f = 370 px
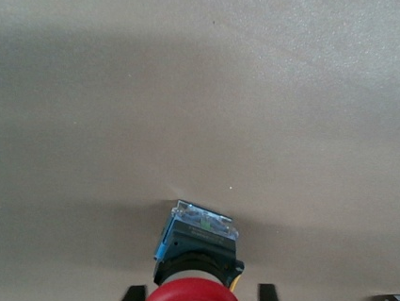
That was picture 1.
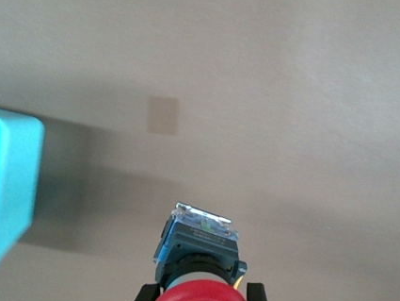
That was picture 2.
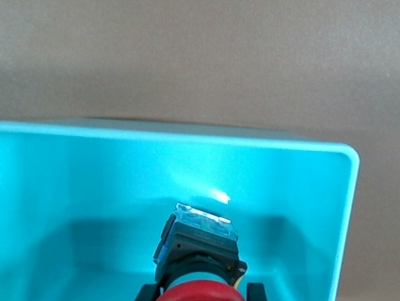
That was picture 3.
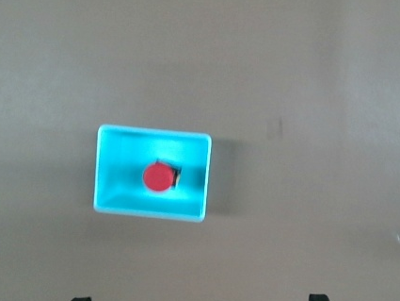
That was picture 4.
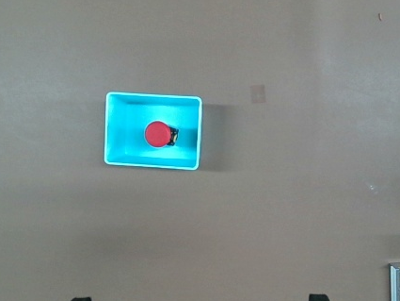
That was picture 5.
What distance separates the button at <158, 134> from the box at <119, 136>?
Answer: 90mm
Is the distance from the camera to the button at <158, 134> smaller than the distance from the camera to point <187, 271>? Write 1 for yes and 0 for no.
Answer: 1
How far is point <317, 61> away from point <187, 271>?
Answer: 414mm
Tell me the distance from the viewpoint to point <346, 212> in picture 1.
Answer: 200mm
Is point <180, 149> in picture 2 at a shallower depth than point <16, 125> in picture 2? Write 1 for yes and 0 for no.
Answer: 0
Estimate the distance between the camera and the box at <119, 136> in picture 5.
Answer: 601mm
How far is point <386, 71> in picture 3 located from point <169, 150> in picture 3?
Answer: 129mm
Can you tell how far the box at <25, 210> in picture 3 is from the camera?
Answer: 163mm
